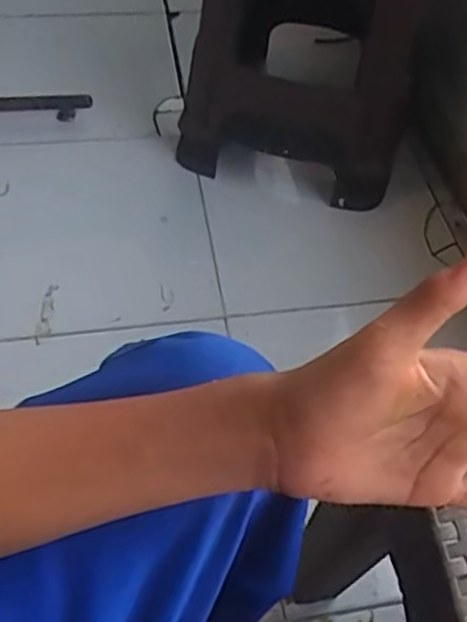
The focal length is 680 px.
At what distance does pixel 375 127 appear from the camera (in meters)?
1.07

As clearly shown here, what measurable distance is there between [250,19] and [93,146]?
38.8 centimetres

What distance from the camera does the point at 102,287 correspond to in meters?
1.03

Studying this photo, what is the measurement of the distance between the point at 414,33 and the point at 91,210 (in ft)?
1.88

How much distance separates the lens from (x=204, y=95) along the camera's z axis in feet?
3.47

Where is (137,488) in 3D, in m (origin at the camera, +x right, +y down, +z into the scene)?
(-0.045, 0.083, 0.328)

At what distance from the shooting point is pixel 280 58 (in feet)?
4.56

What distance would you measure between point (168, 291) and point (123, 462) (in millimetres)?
702

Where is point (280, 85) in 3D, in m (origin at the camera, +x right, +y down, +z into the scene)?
(0.073, -0.346, 1.018)

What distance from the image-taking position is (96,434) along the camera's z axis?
0.33m

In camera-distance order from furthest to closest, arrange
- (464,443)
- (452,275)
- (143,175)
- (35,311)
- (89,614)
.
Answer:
(143,175)
(35,311)
(89,614)
(464,443)
(452,275)

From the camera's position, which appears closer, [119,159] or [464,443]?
[464,443]

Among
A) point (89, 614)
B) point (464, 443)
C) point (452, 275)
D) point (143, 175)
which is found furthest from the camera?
point (143, 175)

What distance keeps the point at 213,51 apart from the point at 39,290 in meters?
0.45

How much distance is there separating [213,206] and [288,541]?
75.3 cm

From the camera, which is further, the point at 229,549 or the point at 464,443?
the point at 229,549

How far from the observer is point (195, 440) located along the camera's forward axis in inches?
12.42

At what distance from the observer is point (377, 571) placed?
81.8cm

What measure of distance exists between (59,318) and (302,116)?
48.7 cm

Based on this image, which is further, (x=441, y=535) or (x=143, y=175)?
(x=143, y=175)

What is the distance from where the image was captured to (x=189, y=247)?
1056 mm

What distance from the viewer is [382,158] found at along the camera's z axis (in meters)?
1.10

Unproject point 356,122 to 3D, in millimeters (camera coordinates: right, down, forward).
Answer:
(196, -300, 1059)
